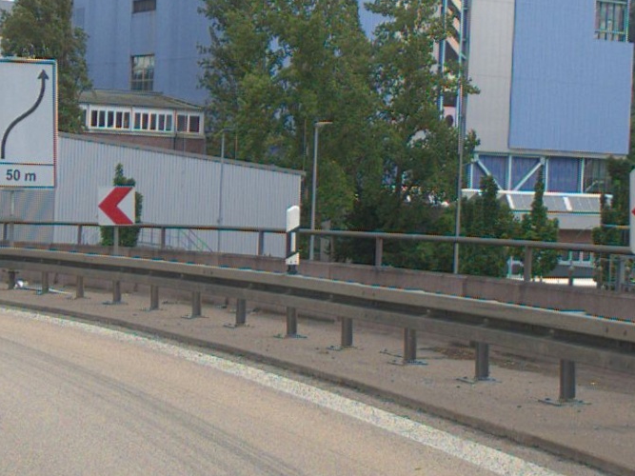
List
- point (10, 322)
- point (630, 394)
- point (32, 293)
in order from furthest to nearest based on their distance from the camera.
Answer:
point (32, 293) > point (10, 322) > point (630, 394)

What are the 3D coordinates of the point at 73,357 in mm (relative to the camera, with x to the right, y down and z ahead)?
(-2400, 1126, 15020)

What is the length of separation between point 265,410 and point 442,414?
1.32m

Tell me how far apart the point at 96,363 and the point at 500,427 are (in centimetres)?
545

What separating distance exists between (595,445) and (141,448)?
2.78 m

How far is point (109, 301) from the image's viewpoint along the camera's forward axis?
2130cm

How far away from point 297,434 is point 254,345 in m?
4.99

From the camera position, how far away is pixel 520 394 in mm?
11517

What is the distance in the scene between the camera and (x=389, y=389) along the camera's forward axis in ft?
39.3

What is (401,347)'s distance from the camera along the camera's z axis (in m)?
14.8

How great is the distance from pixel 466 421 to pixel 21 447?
9.81 ft

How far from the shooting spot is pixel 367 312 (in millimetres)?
13687

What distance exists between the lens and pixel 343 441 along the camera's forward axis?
9.92 metres

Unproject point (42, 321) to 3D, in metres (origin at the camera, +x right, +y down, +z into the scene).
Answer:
(-3.44, 1.00, 19.04)

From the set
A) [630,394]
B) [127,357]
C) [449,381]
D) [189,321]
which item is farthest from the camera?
[189,321]

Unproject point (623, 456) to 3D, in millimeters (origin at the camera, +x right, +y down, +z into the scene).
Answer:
(1692, 1160, 8867)

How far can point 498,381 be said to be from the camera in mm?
12229

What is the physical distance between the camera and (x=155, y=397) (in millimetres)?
12086

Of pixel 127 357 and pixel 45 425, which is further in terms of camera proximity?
pixel 127 357

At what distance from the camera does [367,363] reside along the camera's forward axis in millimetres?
13499

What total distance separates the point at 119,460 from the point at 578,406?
3318 mm

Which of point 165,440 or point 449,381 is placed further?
point 449,381

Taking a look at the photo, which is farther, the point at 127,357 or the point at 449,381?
the point at 127,357
